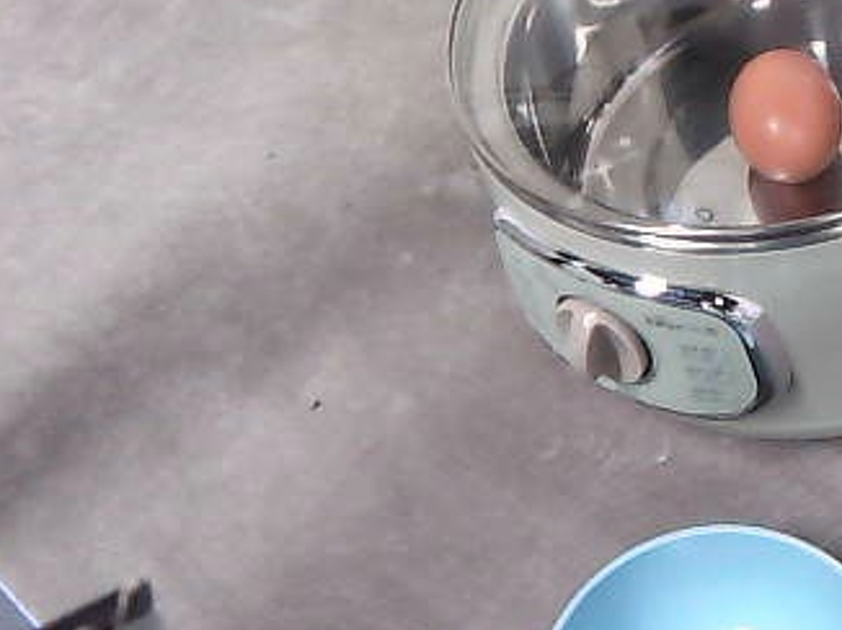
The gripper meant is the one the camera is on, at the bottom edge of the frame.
Operator: Compute the up-down displacement of the steamer at 825,112 from the gripper's pointing axis in the end effector's frame. Use mm. A rough figure will do.
Robot: You need 11 millimeters up.
Operator: how much further forward from fingertips to the steamer at 825,112
Use mm. A rough figure will do.
Robot: 333 millimeters forward.
Operator: Tell me the sideways distance I'd have to cover to line up with the steamer at 825,112. Use mm. A rough figure will do.
Robot: From here, 96 millimeters to the right.
